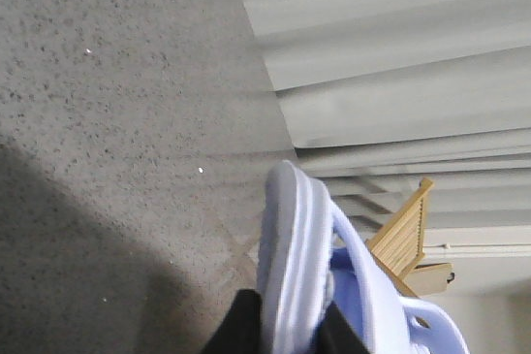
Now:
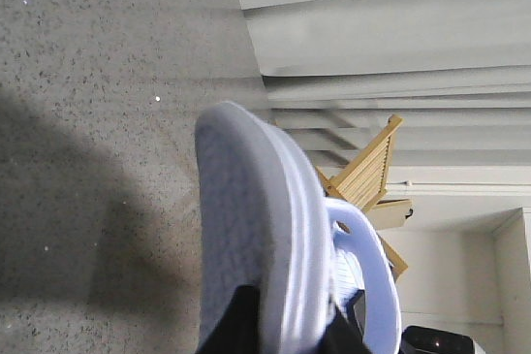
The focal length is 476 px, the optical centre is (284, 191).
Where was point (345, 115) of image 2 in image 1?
[377, 181]
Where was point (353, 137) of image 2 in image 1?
[385, 201]
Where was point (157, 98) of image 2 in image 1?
[200, 170]
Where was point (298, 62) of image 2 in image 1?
[328, 133]
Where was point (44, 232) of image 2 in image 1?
[105, 287]
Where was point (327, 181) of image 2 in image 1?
hidden
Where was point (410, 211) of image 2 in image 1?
[451, 275]
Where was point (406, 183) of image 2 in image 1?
[444, 246]
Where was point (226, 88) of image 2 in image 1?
[261, 160]
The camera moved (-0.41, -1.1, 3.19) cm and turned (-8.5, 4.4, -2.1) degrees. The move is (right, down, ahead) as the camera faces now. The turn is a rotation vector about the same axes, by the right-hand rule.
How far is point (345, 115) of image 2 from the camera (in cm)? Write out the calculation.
Same point in image 1: (377, 181)
Lens distortion: small
Corrected for the turn = (377, 181) rotated by (8.5, -4.4, 2.1) degrees = (342, 113)
Disparity in x = 342 - 345 = -3 px, too small to triangulate
Depth: about 106.8 cm
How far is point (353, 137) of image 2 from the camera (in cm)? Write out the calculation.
Same point in image 1: (385, 201)
Lens distortion: small
Corrected for the turn = (385, 201) rotated by (8.5, -4.4, 2.1) degrees = (349, 133)
Disparity in x = 349 - 353 = -4 px, too small to triangulate
Depth: about 115.9 cm
